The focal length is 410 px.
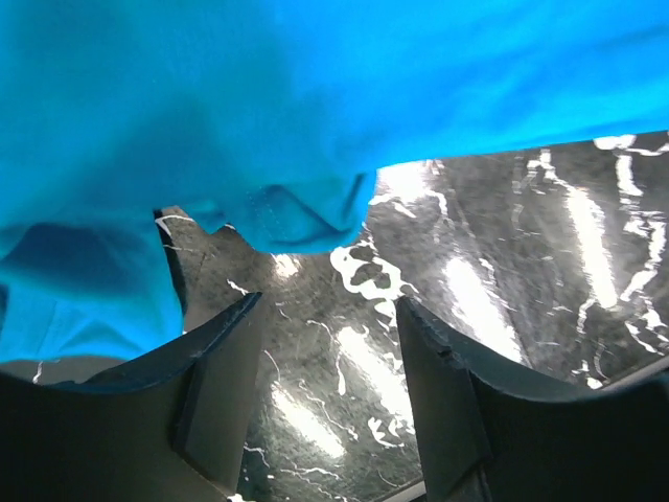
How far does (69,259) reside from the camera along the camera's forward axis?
14.2cm

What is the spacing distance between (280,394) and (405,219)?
4.73 inches

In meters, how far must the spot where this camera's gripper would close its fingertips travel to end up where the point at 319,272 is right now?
0.042

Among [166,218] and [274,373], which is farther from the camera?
[274,373]

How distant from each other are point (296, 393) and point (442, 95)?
17.0 cm

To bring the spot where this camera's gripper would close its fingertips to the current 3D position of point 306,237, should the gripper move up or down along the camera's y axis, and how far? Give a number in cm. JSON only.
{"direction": "up", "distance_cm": 2.6}

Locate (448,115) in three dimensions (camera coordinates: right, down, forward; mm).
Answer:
(40, -49, 142)

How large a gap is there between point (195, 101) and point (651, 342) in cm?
30.1

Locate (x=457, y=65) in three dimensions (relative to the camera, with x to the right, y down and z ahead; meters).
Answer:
(0.042, -0.065, 0.139)

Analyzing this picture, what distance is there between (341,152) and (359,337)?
10.8cm

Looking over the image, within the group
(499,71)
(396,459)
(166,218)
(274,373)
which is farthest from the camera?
(396,459)

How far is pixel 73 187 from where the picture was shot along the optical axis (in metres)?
0.134

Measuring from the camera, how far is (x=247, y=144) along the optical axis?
0.447 feet

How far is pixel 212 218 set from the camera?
0.164 meters

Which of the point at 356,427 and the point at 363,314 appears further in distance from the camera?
the point at 356,427

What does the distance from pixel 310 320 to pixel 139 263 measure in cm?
8.4

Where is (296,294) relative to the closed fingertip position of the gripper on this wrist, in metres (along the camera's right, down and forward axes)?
(-0.017, -0.001, 0.044)

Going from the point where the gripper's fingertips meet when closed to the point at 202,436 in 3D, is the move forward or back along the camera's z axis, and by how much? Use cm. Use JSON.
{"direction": "back", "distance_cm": 6.5}

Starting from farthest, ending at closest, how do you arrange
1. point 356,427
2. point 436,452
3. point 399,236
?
point 356,427
point 399,236
point 436,452

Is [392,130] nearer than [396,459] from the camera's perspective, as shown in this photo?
Yes

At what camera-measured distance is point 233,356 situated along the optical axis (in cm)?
10.9

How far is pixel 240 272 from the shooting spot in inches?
7.18

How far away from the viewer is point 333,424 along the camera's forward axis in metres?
0.246

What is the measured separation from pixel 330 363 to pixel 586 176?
0.156m

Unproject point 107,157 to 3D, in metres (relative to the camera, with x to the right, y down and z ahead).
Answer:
(-0.075, -0.032, 0.132)

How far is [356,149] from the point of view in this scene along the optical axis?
140mm

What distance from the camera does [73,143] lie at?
0.421 feet
